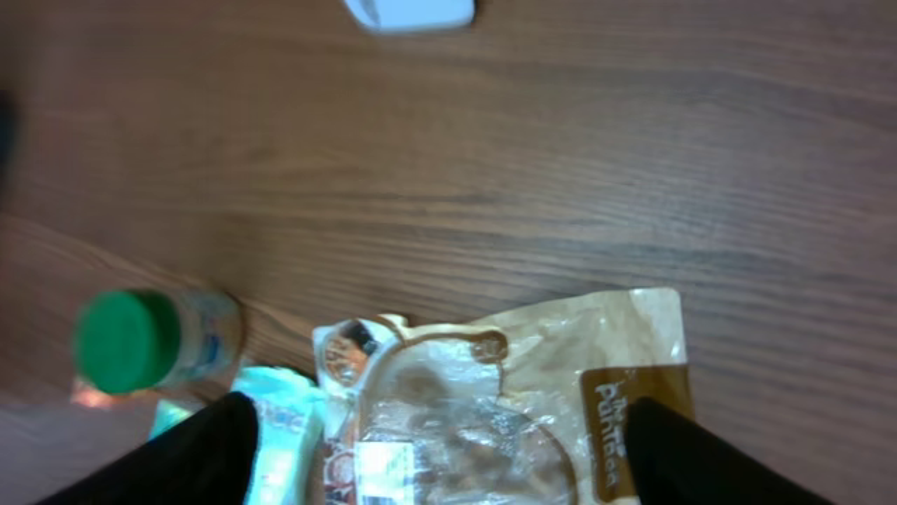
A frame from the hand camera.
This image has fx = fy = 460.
- Can you tell whether the green round cap at (129, 323) is broader than 40 millimetres? Write 1 for yes and 0 for no.
= 1
- At what distance from the camera does the green round cap at (129, 323) appear? [millimetres] Number only.
= 278
